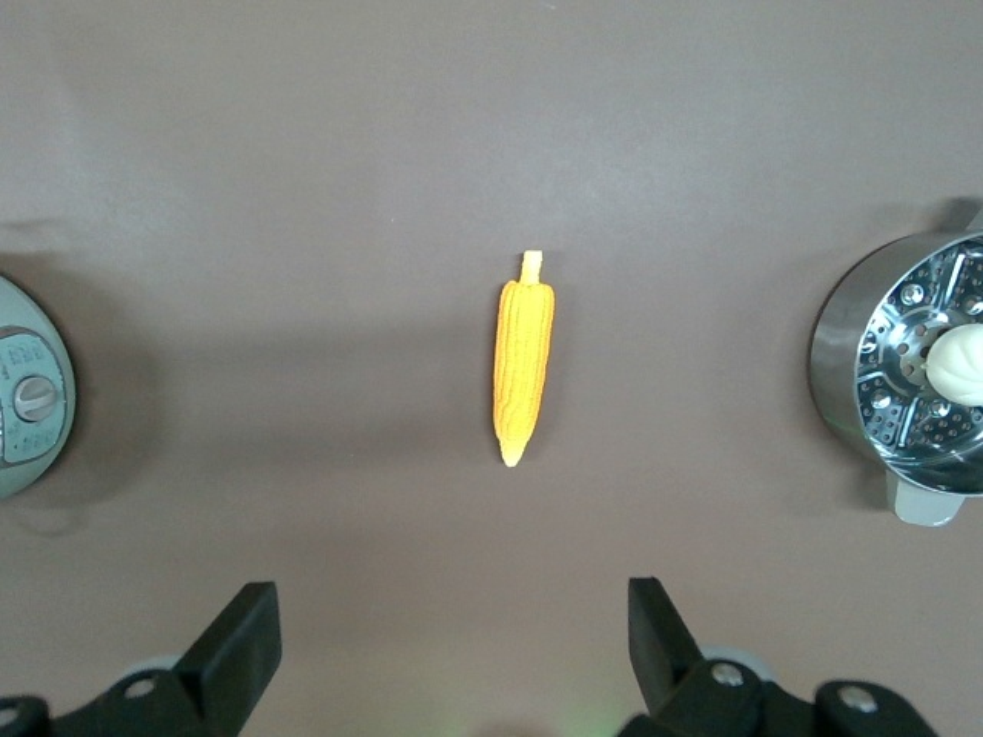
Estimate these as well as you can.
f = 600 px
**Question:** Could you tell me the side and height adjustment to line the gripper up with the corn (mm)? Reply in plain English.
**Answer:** The gripper is lined up with the corn once it moves 40 millimetres right and 26 millimetres up.

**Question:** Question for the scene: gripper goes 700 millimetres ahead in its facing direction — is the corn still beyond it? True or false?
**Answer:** False.

